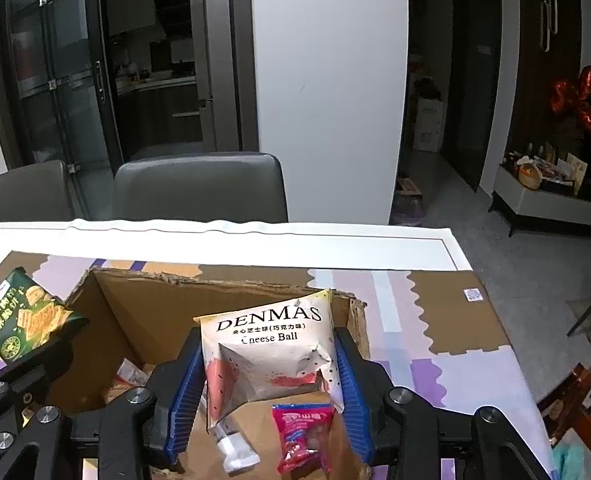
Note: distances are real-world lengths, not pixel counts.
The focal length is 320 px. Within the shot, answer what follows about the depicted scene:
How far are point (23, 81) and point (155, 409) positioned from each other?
81.24 inches

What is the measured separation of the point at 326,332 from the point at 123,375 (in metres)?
0.280

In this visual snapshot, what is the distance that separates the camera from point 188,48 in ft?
9.728

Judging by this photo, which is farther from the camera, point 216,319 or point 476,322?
point 476,322

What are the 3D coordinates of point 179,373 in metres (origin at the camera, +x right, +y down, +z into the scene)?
(-0.031, 0.037, 0.078)

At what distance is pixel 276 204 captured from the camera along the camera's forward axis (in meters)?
0.621

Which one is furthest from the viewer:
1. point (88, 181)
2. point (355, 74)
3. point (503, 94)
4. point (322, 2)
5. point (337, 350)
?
point (503, 94)

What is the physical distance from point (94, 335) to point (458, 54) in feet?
11.500

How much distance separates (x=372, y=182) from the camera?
4.500ft

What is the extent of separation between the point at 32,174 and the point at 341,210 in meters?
1.240

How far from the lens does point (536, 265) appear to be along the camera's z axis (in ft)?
5.398

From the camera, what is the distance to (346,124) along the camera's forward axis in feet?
4.029

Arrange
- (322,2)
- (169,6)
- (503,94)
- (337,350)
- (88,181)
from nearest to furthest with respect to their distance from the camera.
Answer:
(337,350)
(322,2)
(88,181)
(503,94)
(169,6)

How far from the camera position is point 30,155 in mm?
1390

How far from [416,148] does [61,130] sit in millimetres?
3268

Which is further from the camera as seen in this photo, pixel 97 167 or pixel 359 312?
pixel 97 167

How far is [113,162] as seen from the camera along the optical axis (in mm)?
1418

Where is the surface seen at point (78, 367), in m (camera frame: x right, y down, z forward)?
(-0.187, 0.112, 0.215)

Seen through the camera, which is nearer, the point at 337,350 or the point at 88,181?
the point at 337,350

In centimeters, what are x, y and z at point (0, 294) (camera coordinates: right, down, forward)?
(-17.1, 3.1, 12.4)

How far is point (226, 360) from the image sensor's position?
0.091 metres

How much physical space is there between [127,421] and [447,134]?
3620mm

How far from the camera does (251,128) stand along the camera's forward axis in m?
1.251
